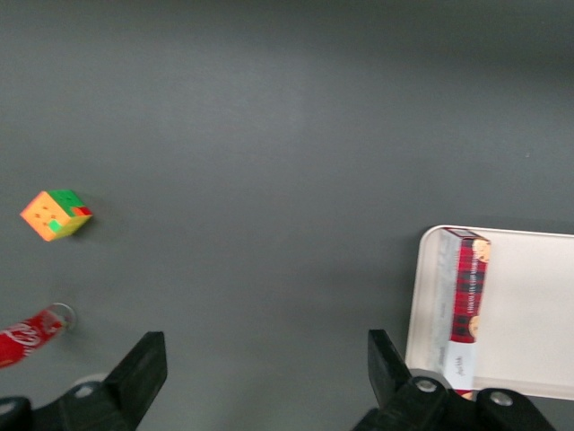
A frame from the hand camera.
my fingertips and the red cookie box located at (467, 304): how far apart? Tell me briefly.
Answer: About 40.0 centimeters straight-line.
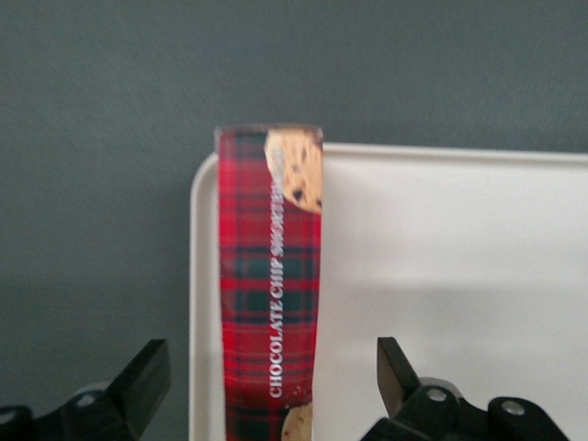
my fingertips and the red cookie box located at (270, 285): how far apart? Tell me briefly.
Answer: About 4.2 centimeters straight-line.
